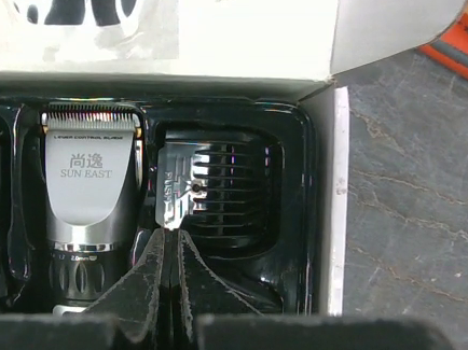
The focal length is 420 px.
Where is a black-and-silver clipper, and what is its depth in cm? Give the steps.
Pixel: (92, 141)
Edges: (48, 209), (137, 206)
Span in the image = √((137 − 48)² + (209 − 206)²) = 89 px
Physical span ≈ 3.7 cm
Distance = focal length × physical span ÷ span in the image = 420 × 3.7 ÷ 89 = 17.5 cm
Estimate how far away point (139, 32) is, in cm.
15.1
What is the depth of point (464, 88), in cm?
20.8
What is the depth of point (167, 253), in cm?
12.6
